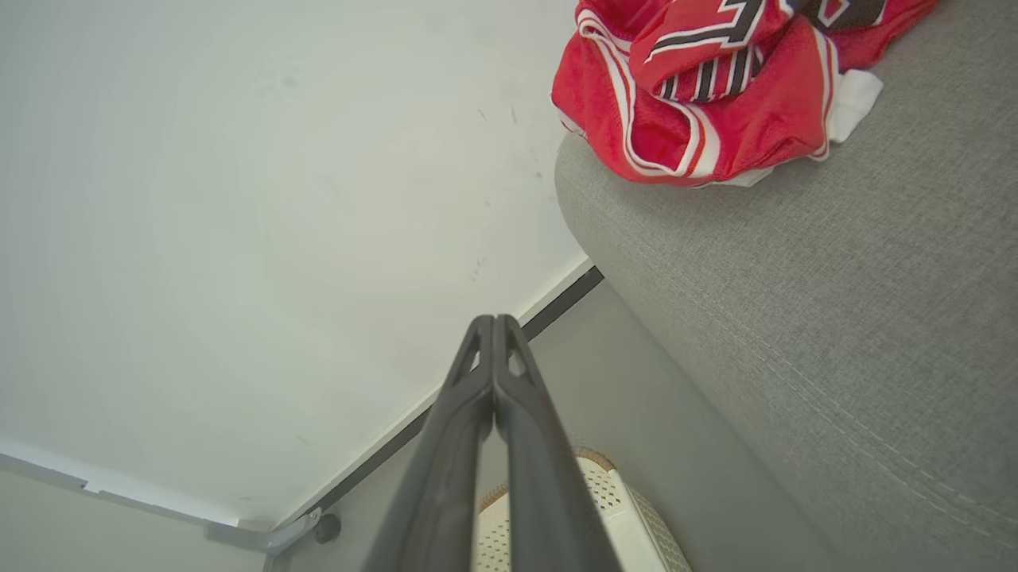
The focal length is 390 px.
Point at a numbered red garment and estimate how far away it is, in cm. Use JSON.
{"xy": [701, 90], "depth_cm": 20.2}
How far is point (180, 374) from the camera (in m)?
0.71
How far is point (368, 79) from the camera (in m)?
0.50
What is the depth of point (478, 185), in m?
0.60
